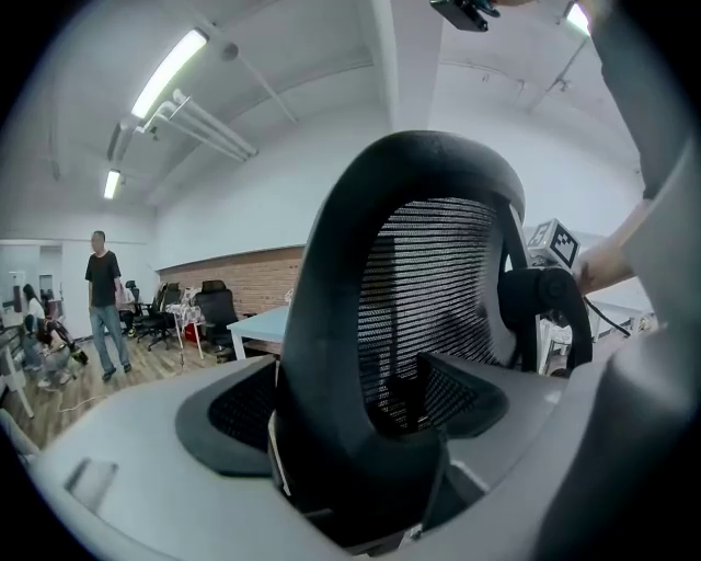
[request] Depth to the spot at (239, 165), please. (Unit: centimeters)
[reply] 185.8cm
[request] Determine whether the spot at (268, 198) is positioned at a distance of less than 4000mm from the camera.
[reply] yes
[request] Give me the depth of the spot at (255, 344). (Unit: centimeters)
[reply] 211.2cm
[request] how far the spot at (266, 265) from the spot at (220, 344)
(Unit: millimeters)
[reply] 1131mm
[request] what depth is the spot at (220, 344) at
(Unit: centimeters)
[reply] 160.0cm
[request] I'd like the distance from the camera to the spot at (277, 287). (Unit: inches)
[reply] 76.2in
